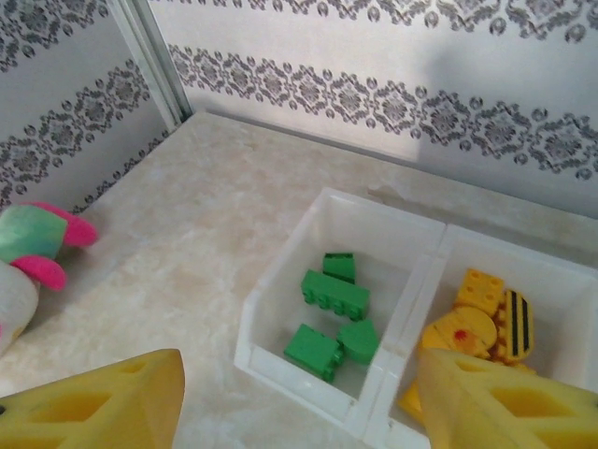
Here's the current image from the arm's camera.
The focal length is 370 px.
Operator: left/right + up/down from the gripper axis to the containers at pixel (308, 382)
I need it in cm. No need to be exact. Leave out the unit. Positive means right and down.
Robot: (1, 16)
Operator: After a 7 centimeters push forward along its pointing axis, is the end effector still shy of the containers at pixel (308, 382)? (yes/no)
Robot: yes
